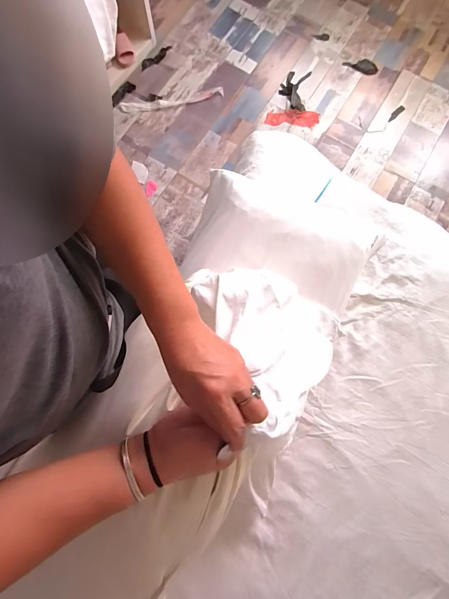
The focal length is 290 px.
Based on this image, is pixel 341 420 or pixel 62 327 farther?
pixel 341 420

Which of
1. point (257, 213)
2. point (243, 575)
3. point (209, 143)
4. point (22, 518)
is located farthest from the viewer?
point (209, 143)

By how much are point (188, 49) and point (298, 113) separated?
710 mm

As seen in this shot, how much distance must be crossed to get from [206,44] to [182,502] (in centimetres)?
200.1

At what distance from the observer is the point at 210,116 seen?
1.385 m

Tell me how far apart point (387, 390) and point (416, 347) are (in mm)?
138

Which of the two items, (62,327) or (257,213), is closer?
(62,327)

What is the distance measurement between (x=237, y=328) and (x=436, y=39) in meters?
2.184

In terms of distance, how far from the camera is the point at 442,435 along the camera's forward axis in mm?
755

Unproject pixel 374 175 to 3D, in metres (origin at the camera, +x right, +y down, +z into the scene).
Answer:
(0.736, -0.623, 1.382)

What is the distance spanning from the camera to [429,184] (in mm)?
1375

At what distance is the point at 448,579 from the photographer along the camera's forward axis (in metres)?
0.723

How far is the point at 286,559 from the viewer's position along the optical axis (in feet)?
2.372

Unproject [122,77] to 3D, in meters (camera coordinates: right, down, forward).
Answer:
(-0.519, -1.147, 1.403)

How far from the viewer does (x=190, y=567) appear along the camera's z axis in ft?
2.376

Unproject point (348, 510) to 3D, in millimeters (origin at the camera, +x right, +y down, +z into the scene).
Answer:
(288, 476, 730)

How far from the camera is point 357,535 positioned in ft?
2.380

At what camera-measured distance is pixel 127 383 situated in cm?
44.1

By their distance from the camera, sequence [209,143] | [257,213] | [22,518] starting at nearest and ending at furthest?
1. [22,518]
2. [257,213]
3. [209,143]

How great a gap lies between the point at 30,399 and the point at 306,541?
73.5 centimetres

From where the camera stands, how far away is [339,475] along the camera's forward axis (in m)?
0.741

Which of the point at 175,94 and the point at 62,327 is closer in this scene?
the point at 62,327

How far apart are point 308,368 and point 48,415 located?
367 millimetres
